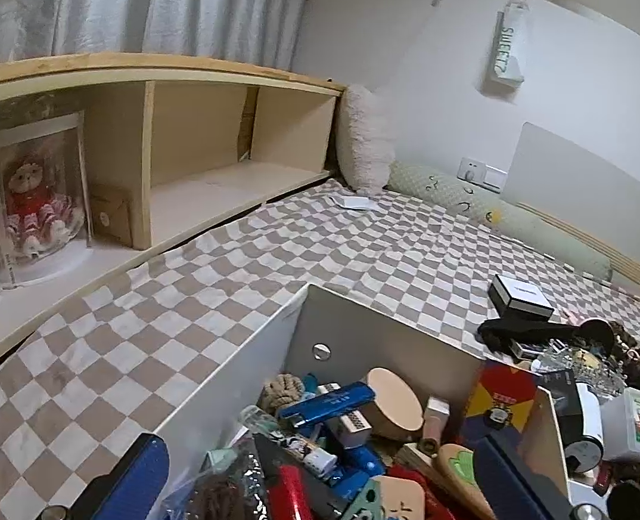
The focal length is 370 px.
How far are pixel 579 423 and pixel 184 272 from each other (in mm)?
552

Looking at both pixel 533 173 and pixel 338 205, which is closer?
pixel 338 205

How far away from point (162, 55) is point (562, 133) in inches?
49.47

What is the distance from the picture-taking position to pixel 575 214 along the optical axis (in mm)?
1119

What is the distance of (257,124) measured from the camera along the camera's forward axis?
110.2 cm

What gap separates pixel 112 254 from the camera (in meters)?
0.474

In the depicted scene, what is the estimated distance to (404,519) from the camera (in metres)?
0.187

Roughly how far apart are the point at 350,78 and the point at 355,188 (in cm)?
51.5

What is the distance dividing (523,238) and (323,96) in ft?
2.547

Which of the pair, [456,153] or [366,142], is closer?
[366,142]

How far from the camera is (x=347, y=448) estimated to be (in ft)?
0.803

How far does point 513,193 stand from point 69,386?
1.373 meters

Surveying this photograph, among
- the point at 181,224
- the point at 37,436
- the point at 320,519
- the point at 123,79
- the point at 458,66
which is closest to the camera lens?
the point at 320,519

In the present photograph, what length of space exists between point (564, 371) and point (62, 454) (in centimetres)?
57.0

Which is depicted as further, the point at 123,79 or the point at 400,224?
the point at 400,224

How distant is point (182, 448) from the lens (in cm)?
18.7

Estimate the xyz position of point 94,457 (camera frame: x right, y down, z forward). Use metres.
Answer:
(-0.190, 0.153, 0.228)

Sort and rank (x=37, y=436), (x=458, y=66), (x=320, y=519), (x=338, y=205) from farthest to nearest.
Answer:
(x=458, y=66), (x=338, y=205), (x=37, y=436), (x=320, y=519)

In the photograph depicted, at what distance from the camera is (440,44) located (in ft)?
3.646

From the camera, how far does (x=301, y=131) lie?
1063mm

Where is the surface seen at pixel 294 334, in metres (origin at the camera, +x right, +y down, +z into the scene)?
(-0.026, 0.074, 0.360)

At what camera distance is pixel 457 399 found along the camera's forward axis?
0.311 m

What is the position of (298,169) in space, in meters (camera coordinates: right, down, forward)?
(-0.064, -0.281, 1.113)
